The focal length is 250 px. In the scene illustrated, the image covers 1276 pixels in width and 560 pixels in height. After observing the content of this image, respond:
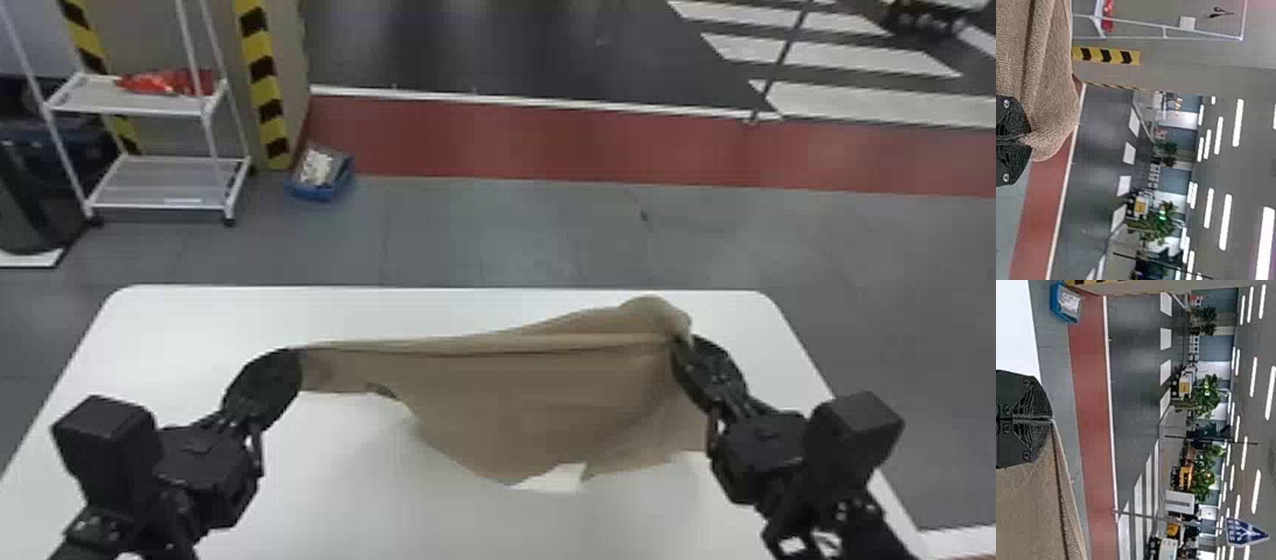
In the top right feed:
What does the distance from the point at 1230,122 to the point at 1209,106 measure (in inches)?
190.91

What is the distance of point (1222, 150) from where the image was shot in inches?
302.62

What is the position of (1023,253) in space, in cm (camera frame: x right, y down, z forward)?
(-104.3, 105.4, 226.1)

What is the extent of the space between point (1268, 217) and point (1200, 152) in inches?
354.43

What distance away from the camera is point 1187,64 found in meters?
2.155

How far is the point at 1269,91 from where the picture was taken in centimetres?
244.5

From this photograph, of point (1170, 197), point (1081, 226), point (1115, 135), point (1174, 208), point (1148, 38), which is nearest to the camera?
point (1148, 38)

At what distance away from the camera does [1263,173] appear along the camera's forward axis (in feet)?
13.868

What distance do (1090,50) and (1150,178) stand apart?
45.017ft

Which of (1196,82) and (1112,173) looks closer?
(1196,82)

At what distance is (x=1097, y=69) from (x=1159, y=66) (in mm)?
689

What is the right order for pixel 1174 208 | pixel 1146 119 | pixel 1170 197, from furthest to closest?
pixel 1170 197 → pixel 1174 208 → pixel 1146 119

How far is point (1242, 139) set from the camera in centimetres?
581.5

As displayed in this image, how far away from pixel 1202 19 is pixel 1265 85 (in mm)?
821

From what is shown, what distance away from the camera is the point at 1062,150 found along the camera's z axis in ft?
9.269

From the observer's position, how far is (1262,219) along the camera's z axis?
12.989ft

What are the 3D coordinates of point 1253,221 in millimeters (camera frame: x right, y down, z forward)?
(1941, 1351, 4365)

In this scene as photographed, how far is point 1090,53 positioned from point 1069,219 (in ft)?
7.427

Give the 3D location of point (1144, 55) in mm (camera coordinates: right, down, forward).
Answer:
(71, -735, 2206)

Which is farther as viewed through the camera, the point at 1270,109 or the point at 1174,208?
the point at 1174,208

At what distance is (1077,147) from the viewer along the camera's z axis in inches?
128.85

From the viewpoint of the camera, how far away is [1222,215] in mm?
6464

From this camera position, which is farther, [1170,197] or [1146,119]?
[1170,197]
